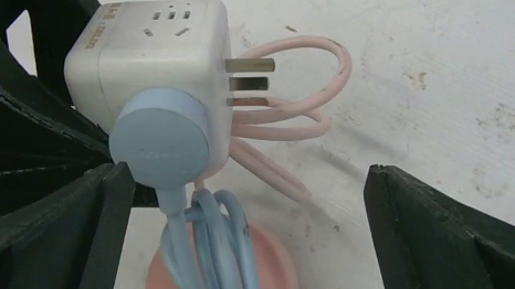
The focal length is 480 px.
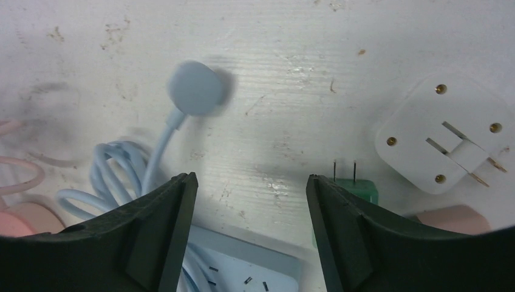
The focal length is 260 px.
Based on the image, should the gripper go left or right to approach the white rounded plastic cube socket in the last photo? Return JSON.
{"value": "right"}
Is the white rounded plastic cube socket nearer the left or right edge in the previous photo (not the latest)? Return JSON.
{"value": "left"}
